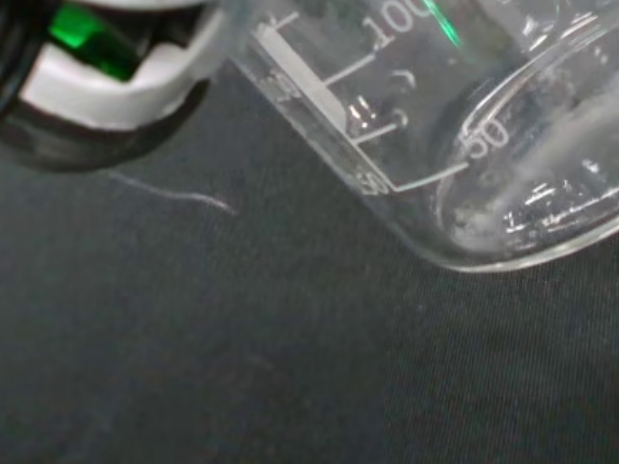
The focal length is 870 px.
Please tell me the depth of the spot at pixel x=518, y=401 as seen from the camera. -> About 16.1 centimeters
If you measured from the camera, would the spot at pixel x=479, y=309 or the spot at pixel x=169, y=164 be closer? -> The spot at pixel x=479, y=309
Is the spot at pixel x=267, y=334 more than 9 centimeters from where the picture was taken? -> Yes
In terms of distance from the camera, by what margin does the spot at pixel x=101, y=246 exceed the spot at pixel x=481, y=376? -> About 7.0 centimeters
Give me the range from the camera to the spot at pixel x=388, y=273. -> About 19.2 centimeters
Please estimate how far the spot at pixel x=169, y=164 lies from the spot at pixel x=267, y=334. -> About 7.6 centimeters
